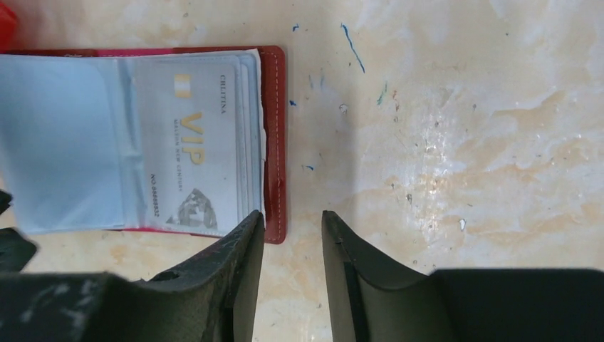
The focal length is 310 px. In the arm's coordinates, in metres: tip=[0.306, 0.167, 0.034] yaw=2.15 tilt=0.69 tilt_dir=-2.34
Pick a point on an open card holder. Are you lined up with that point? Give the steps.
Open card holder: pixel (275, 128)
Spot straight below the gripper: (301, 202)
Error right in the image ~ -0.013 m
Error up in the image ~ 0.041 m
Image right, in the arm's axes = (cos(yaw), sin(yaw)) = (cos(2.15), sin(2.15)) = (-0.547, 0.837)
Image up, in the arm's axes = (-sin(yaw), cos(yaw)) = (-0.837, -0.547)
Move = error right * image right + error up * image up = -0.013 * (-0.547, 0.837) + 0.041 * (-0.837, -0.547) = (-0.027, -0.033) m
Target = tip + move = (0.306, 0.167) + (-0.027, -0.033) = (0.279, 0.134) m
Distance to move = sqrt((-0.027)**2 + (-0.033)**2) = 0.043 m
Lined up (within 0.02 m)? 0.043 >= 0.02, so no
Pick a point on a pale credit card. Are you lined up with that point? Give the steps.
Pale credit card: pixel (189, 153)
Spot straight below the gripper: (301, 202)
Error right in the image ~ -0.057 m
Error up in the image ~ 0.028 m
Image right, in the arm's axes = (cos(yaw), sin(yaw)) = (cos(2.15), sin(2.15)) = (-0.547, 0.837)
Image up, in the arm's axes = (-sin(yaw), cos(yaw)) = (-0.837, -0.547)
Move = error right * image right + error up * image up = -0.057 * (-0.547, 0.837) + 0.028 * (-0.837, -0.547) = (0.008, -0.063) m
Target = tip + move = (0.306, 0.167) + (0.008, -0.063) = (0.314, 0.104) m
Distance to move = sqrt(0.008**2 + (-0.063)**2) = 0.064 m
Lined up (within 0.02 m)? 0.064 >= 0.02, so no
